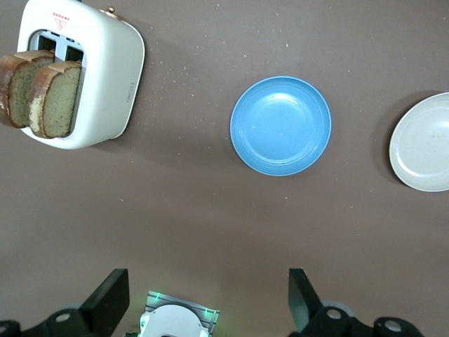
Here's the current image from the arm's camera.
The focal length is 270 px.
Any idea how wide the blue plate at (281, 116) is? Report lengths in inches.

7.8 inches.

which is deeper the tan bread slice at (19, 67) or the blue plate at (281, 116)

The blue plate.

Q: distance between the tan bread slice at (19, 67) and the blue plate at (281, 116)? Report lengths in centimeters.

42.8 centimeters.

